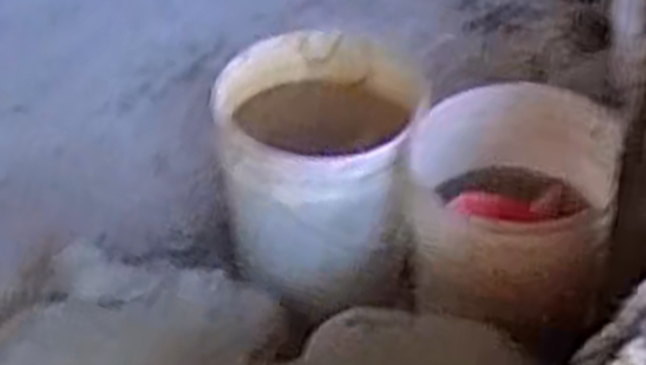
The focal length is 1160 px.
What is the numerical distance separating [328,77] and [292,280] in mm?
313

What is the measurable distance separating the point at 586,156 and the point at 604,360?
84.7cm

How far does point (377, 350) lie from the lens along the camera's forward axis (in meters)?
1.35

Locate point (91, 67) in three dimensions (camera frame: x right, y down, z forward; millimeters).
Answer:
(-502, -248, 2504)

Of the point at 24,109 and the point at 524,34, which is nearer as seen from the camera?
the point at 24,109

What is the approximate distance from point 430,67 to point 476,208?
767 mm

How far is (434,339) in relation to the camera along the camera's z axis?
52.73 inches

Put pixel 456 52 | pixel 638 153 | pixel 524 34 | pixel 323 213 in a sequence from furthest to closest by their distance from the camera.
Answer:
pixel 524 34 > pixel 456 52 > pixel 323 213 > pixel 638 153

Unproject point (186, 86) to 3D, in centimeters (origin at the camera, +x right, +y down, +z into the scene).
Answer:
(-29.0, -20.5, 246.1)

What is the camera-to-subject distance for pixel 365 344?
136.9 centimetres

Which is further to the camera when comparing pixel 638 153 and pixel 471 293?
pixel 471 293

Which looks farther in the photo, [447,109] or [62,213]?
[62,213]

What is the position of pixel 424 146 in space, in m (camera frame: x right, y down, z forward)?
(0.143, -0.051, 1.638)

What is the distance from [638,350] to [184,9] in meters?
1.98

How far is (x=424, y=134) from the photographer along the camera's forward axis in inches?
64.43

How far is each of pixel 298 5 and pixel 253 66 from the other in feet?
3.21

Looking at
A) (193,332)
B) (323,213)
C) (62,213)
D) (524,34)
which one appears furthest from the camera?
(524,34)

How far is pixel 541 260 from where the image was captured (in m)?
1.68

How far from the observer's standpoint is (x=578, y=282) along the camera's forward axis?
167.5 centimetres

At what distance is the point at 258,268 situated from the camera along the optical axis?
69.25 inches

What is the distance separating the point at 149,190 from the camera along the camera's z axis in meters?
2.29

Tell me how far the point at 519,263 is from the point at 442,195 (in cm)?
15.3

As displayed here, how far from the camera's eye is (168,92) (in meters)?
2.44
